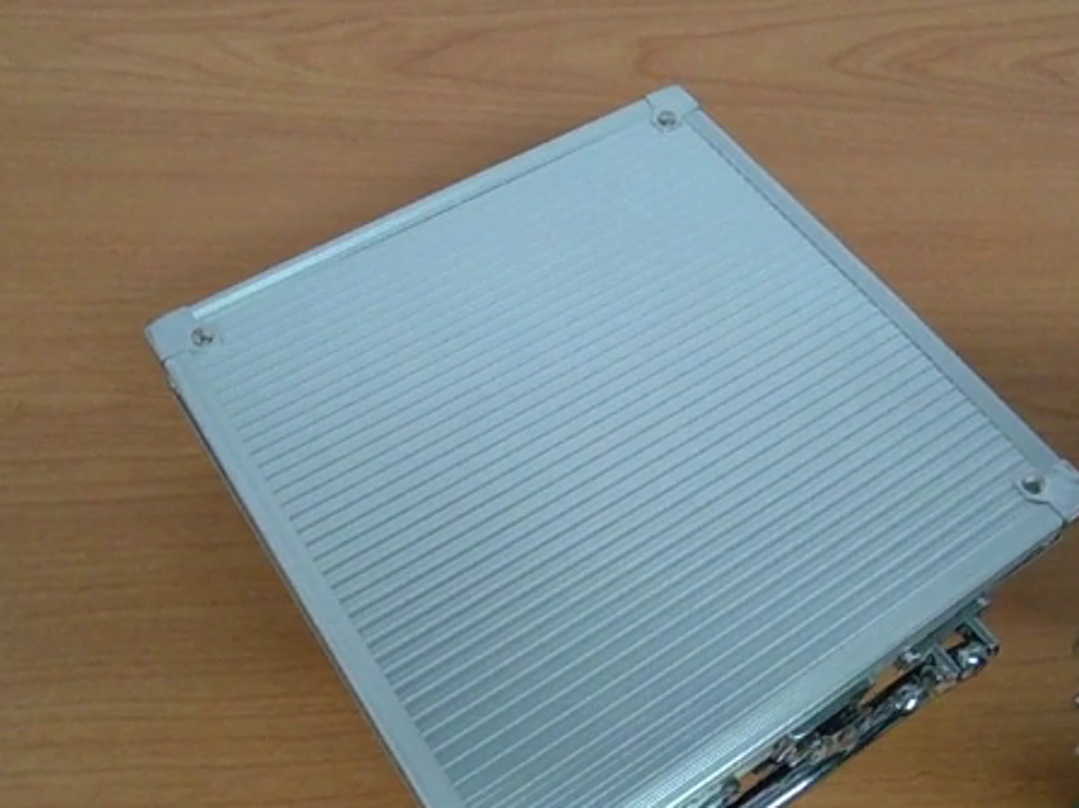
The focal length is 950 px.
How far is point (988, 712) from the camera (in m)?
0.33
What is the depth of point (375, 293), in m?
0.29
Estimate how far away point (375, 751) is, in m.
0.31
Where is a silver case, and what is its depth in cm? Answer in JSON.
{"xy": [609, 476], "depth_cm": 26.8}
